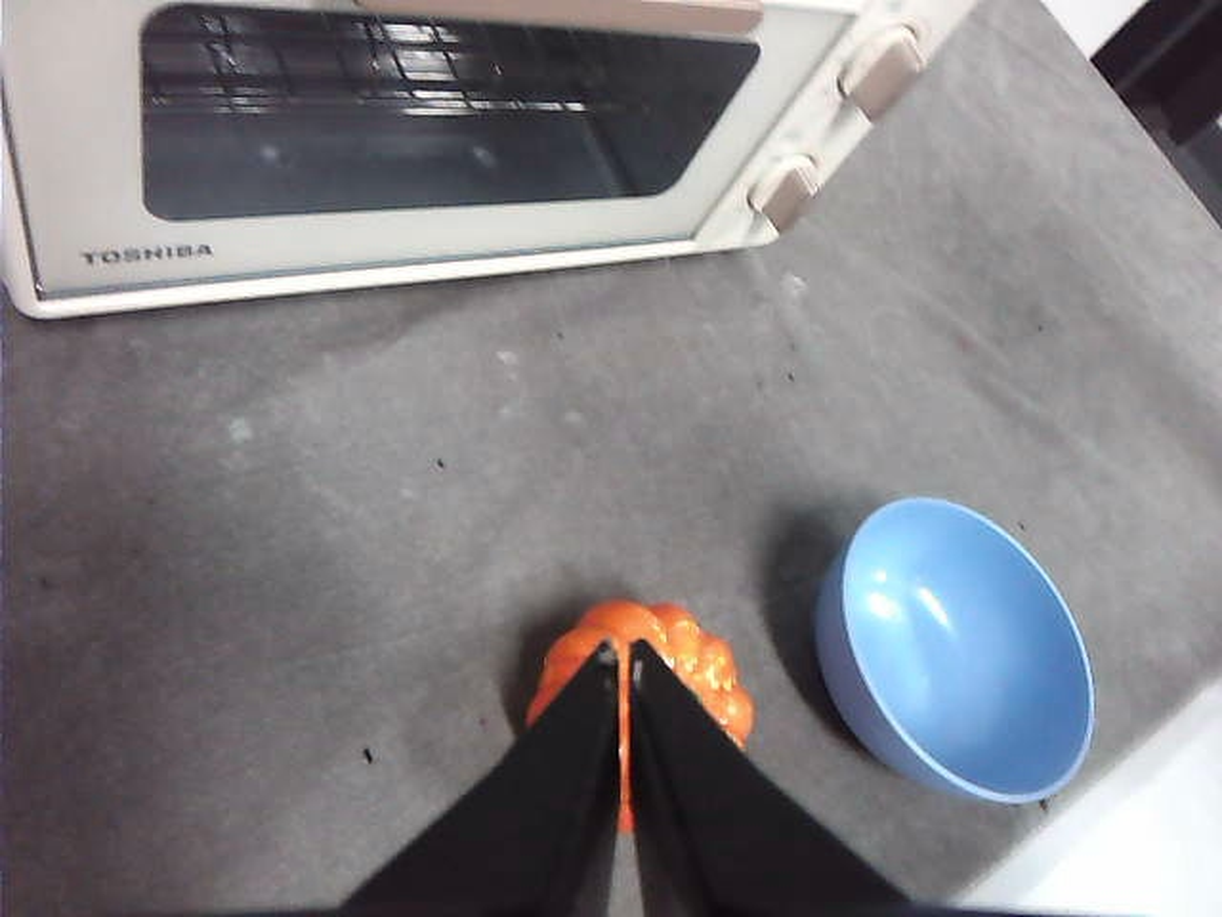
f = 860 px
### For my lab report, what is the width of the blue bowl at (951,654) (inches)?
approx. 5.3 inches

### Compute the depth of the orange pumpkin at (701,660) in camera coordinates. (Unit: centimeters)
approx. 32.8 centimeters

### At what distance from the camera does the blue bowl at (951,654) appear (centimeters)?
approx. 44.3 centimeters

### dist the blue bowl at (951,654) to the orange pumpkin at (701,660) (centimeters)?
approx. 18.1 centimeters

